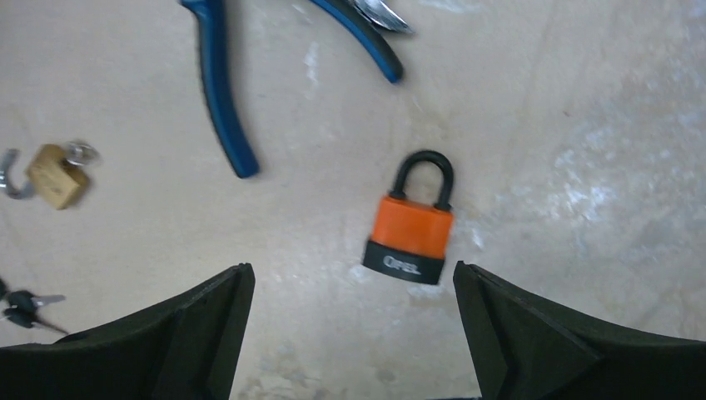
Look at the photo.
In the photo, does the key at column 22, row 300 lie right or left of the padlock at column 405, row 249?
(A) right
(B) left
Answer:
B
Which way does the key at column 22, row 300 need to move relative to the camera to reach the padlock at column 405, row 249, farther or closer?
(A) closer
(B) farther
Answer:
A
